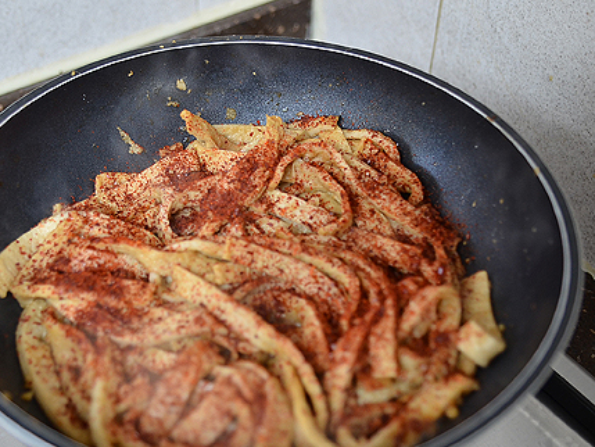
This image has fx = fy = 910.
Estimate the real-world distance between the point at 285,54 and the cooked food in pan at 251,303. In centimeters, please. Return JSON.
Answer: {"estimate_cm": 15.0}
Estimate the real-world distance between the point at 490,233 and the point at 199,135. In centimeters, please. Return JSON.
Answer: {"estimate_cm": 16.1}
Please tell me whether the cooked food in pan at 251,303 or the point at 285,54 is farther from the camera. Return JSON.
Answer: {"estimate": "point at 285,54"}
